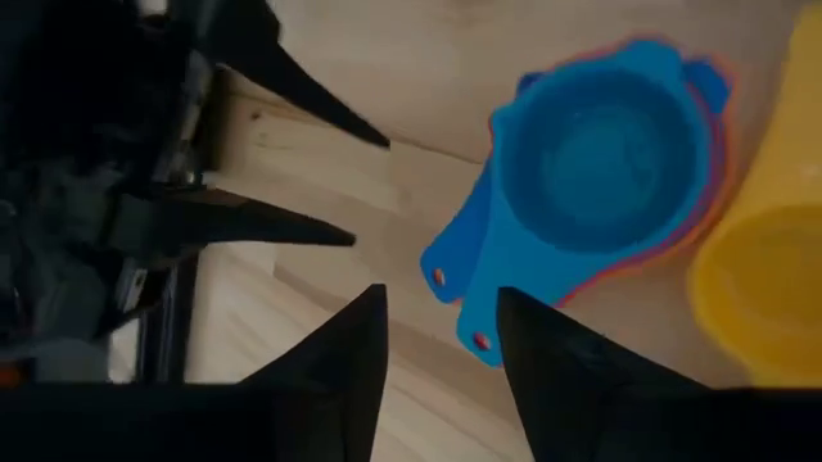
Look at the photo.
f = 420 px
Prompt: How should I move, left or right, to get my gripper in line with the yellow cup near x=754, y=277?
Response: It's right for the yellow cup near x=754, y=277.

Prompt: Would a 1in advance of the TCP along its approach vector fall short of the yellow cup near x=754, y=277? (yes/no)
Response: yes

